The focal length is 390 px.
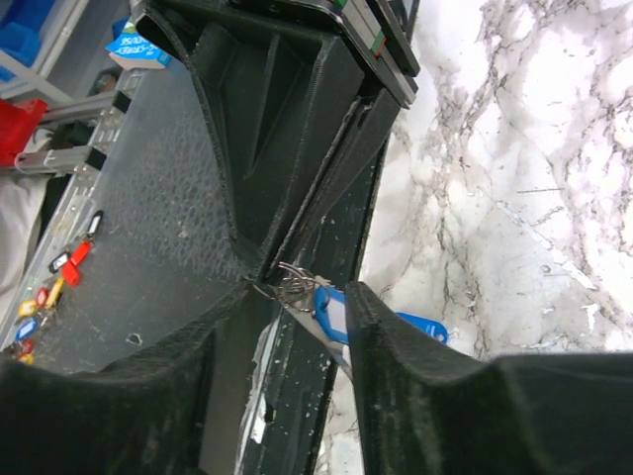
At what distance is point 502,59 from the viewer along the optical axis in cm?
36.6

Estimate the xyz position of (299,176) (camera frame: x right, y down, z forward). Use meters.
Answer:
(-0.006, -0.020, 0.125)

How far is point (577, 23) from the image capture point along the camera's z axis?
344 mm

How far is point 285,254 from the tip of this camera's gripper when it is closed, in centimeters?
2.0

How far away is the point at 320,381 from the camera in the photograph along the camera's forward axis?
333 millimetres

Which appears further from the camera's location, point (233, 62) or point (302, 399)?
point (302, 399)

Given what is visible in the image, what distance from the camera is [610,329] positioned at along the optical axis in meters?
0.252

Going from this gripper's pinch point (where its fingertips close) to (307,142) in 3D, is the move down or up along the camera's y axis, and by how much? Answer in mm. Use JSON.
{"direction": "up", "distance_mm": 48}

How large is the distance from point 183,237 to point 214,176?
0.088 metres

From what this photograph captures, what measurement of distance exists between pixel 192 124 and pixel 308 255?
12.50 inches

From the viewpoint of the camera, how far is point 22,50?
1.542m

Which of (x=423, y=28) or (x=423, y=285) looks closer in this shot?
(x=423, y=285)

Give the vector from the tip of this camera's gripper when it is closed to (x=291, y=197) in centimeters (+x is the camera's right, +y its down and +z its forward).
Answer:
(-0.2, -3.2, -2.2)

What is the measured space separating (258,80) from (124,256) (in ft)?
1.548

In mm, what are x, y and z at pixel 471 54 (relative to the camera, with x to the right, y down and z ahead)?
(153, -184, 385)

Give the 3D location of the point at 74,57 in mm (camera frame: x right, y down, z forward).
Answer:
(-1351, -1005, 2132)

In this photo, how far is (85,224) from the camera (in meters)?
0.616

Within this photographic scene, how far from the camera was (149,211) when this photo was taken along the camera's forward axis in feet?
1.787

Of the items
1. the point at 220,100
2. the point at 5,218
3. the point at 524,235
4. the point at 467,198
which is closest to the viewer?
the point at 220,100

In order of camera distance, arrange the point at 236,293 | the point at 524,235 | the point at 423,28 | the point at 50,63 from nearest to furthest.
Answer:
the point at 236,293
the point at 524,235
the point at 423,28
the point at 50,63

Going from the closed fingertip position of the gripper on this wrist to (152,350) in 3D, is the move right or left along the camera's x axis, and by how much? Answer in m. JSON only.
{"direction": "left", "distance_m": 0.029}

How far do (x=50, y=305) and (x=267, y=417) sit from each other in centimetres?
40.8

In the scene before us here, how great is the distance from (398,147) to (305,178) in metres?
0.281

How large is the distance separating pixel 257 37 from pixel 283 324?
28.0cm

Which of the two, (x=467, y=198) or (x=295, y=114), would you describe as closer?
(x=295, y=114)

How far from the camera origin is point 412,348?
8.2cm

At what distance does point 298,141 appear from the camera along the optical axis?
0.421ft
